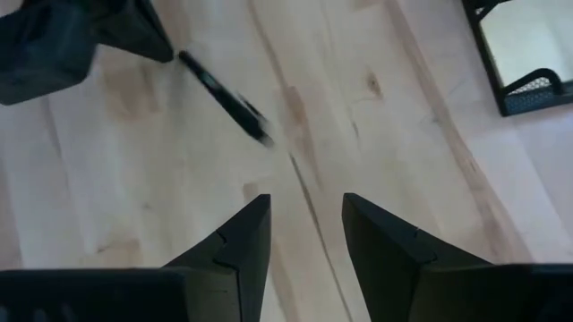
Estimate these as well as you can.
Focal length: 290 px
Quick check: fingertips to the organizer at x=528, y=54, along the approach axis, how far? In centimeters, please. 15.6 cm
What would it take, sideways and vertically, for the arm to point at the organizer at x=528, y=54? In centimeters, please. right by 18.9 cm / up by 5.4 cm
